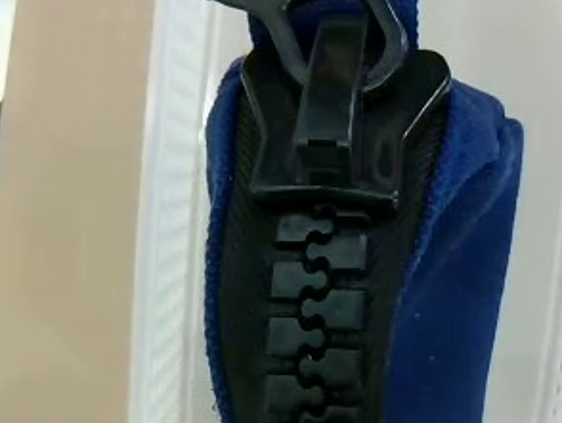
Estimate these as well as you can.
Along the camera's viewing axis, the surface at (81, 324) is 34.0 centimeters out.
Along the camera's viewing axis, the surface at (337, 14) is 10.3 centimeters out.
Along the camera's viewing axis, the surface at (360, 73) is 9.4 centimeters out.
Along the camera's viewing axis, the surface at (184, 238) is 32.2 centimeters out.
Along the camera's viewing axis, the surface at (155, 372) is 28.5 centimeters out.
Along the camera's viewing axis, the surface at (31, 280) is 33.9 centimeters out.
